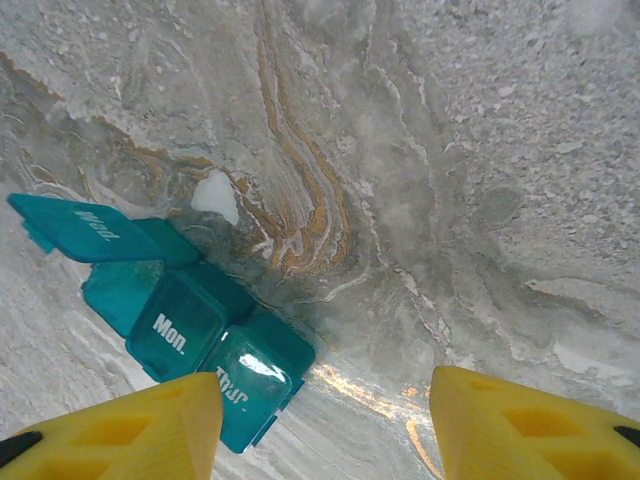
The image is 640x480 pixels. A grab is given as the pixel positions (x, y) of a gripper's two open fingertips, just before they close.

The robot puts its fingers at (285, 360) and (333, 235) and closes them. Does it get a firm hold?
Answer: No

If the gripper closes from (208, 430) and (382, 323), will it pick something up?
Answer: No

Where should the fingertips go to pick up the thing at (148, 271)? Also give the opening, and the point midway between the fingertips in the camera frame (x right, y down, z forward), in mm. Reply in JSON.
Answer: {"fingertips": [[118, 341], [268, 263]], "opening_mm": 80, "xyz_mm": [-51, 25, 147]}

